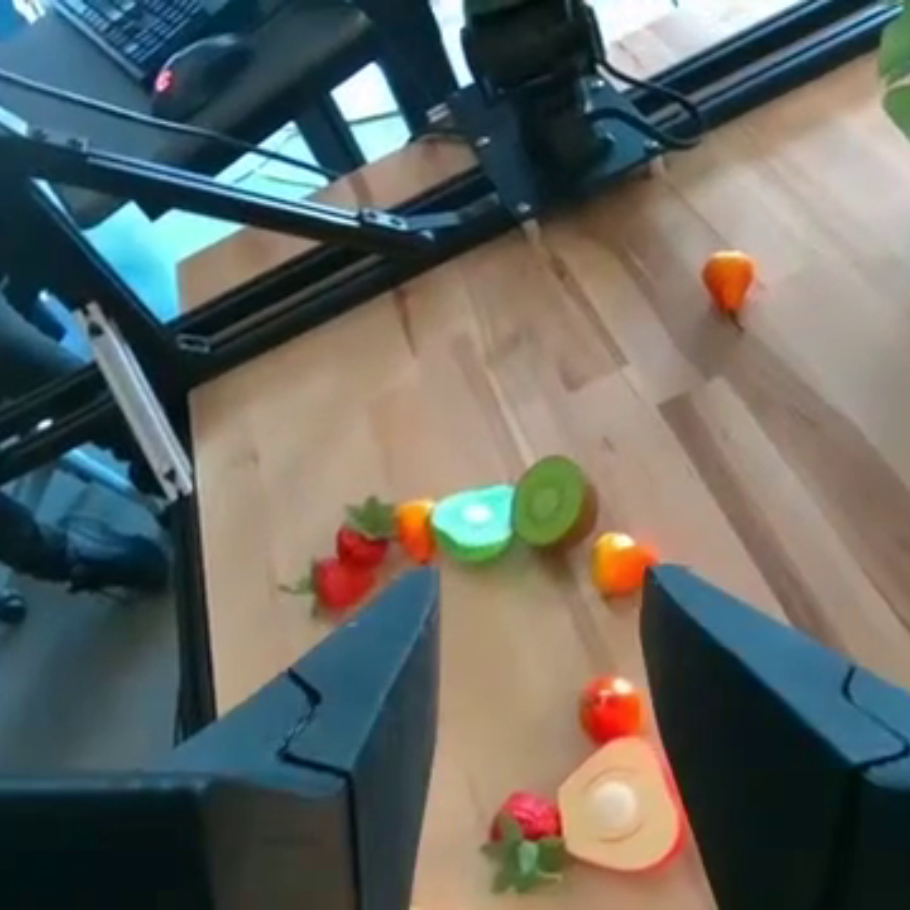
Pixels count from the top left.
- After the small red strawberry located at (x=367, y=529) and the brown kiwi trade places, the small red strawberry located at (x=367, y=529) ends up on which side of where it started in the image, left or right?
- right
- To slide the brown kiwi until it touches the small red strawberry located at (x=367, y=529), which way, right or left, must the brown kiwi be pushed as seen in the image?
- left
